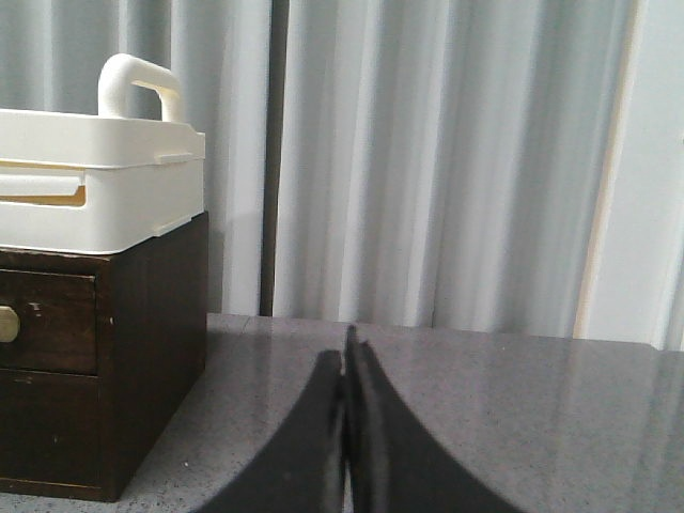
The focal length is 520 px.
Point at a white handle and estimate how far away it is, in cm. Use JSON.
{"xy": [124, 70], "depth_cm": 41.9}
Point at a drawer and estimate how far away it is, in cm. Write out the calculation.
Pixel: (53, 305)
Opposite edges: (48, 274), (48, 370)
Size in the image = 370 - 274 = 96 px
Actual size ≈ 7.7 cm
Depth = focal length * actual size / size in the image = 520 * 7.7 / 96 = 41.7 cm
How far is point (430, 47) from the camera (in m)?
0.771
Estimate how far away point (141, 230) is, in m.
0.443
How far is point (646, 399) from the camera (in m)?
0.684
